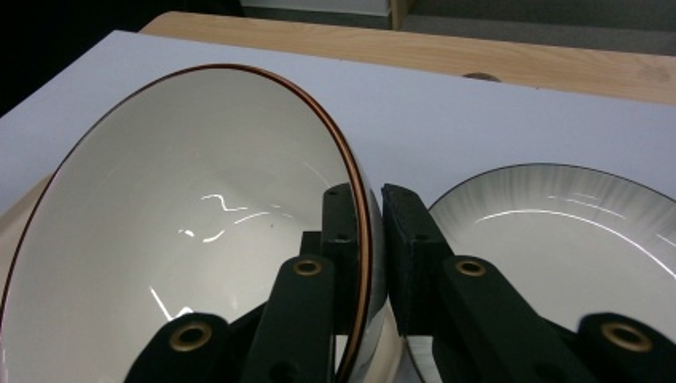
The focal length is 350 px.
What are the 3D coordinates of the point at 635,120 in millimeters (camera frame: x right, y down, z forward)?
(232, -56, 266)

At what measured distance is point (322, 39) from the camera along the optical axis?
1.466 feet

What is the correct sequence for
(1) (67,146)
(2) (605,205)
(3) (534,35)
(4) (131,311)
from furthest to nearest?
1. (3) (534,35)
2. (1) (67,146)
3. (2) (605,205)
4. (4) (131,311)

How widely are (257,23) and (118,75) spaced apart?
0.202 m

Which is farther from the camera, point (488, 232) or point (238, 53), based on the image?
point (238, 53)

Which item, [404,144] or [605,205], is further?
[404,144]

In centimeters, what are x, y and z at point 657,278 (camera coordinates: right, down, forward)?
(17.8, 4.8, 19.1)

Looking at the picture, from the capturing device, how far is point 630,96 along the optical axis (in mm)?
302

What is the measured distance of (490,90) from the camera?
1.029ft

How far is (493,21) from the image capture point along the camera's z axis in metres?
1.298

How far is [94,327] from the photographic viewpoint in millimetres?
118

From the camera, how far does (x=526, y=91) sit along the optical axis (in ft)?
0.998

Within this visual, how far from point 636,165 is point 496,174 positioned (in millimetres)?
113

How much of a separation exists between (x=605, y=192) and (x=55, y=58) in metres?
1.159

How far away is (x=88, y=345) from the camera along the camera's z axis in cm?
11.4

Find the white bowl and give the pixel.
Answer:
[182,232]

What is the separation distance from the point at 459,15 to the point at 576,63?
119.8 cm

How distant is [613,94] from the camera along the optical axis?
0.307 m
